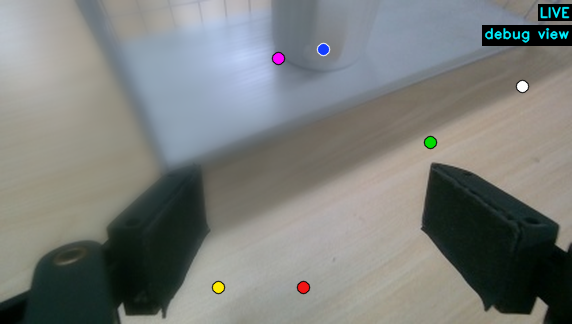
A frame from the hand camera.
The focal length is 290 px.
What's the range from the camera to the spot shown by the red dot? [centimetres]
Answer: Approximately 15.3 centimeters.
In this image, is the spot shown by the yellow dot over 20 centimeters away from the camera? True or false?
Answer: false
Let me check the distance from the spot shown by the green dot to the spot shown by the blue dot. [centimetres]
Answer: Straight line: 10.5 centimeters.
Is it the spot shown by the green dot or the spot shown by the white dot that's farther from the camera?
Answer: the spot shown by the white dot
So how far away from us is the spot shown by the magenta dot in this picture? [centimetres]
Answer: Roughly 24.6 centimeters.
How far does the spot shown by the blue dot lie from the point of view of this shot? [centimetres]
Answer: Roughly 19.7 centimeters from the viewpoint.
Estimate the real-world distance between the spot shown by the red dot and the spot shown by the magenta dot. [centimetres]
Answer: Around 17.9 centimeters, point to point.
